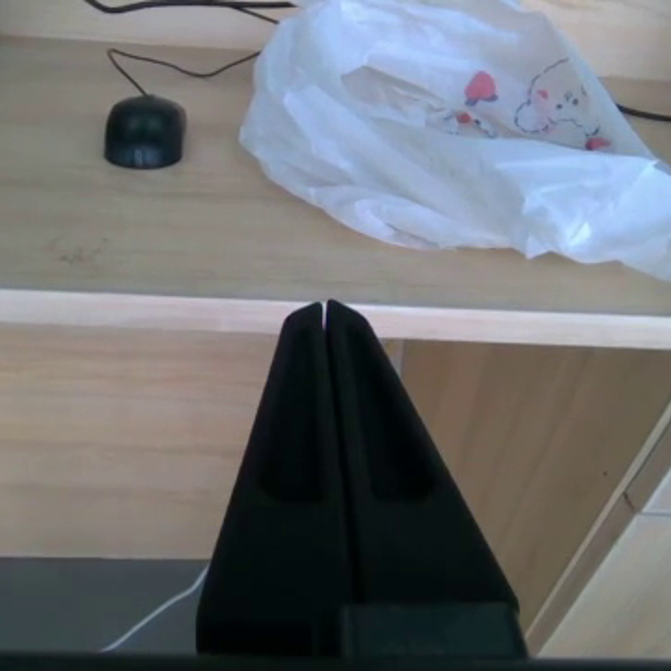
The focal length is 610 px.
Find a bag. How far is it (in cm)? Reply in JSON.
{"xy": [502, 168], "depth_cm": 24.4}
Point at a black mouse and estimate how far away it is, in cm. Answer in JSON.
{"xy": [146, 120], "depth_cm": 38.7}
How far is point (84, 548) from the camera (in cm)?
115.4
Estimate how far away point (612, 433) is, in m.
0.382
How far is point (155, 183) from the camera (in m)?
0.368
